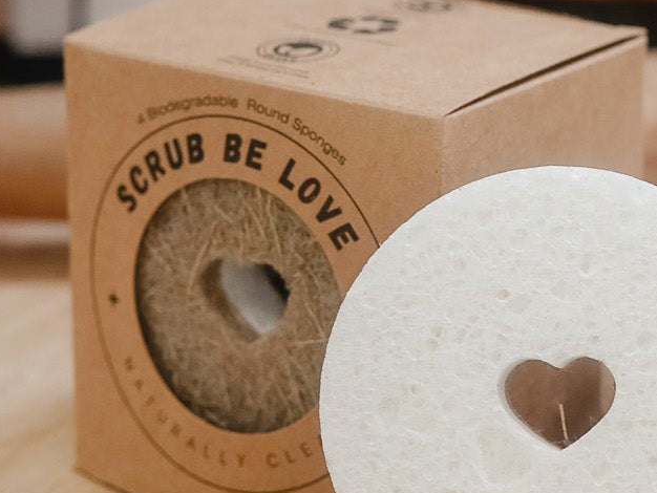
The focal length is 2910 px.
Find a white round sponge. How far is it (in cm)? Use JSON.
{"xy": [530, 336], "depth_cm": 55.1}
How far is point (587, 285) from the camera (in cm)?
55.0
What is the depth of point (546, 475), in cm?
55.2
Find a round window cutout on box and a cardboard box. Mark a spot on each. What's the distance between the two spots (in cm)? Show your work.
Round window cutout on box: pixel (235, 305), depth ≈ 61.2 cm
Cardboard box: pixel (306, 178), depth ≈ 58.5 cm
Offset across the image ≈ 3.2 cm
Depth offset = 61.2 - 58.5 = 2.7 cm
Total distance = √(offset across the image² + depth offset²) = √(3.2² + 2.7²) = 4.2 cm
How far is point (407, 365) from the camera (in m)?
0.56
